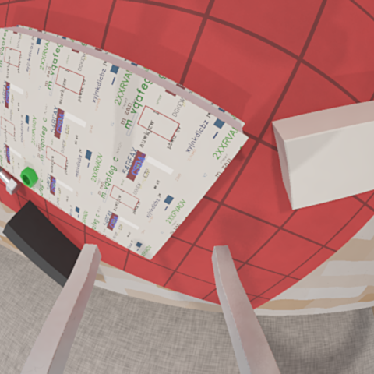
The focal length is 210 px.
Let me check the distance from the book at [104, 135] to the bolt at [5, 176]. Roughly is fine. Roughly 7 in.
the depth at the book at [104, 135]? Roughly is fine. Roughly 5 in.
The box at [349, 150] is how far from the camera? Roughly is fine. Roughly 3 in.
